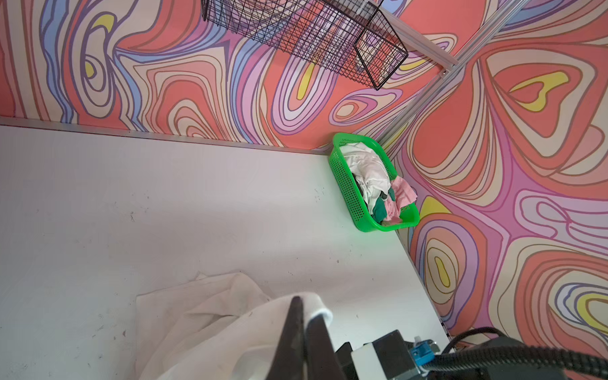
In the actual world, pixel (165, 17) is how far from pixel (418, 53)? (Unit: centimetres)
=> Roughly 67.6 cm.
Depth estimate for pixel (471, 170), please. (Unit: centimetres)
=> It's roughly 70.6 cm from the lens.
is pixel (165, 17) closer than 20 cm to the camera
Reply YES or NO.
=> NO.
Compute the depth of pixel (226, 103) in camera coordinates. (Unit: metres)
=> Depth: 0.613 m.
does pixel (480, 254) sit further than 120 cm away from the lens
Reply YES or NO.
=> NO.
